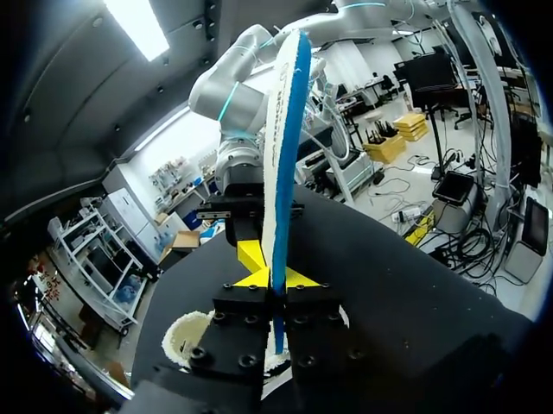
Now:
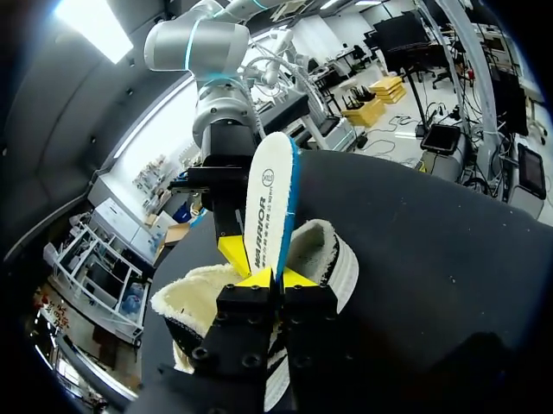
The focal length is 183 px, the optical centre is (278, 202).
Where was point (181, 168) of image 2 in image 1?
[199, 174]
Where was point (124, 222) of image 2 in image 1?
[134, 214]
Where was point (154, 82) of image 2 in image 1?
[185, 84]
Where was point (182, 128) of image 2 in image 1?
[205, 135]
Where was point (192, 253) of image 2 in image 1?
[201, 269]
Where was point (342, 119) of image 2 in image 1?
[362, 153]
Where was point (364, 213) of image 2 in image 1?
[355, 274]
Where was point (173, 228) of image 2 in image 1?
[183, 233]
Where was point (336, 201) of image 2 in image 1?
[336, 257]
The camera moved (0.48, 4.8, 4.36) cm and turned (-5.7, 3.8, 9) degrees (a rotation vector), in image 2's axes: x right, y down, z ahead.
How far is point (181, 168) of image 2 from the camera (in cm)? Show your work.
In image 1: (199, 174)
Lens distortion: too large to triangulate
Depth ≈ 417.0 cm
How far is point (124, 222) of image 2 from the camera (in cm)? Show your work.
In image 1: (134, 214)
Lens distortion: too large to triangulate
Depth ≈ 299.1 cm
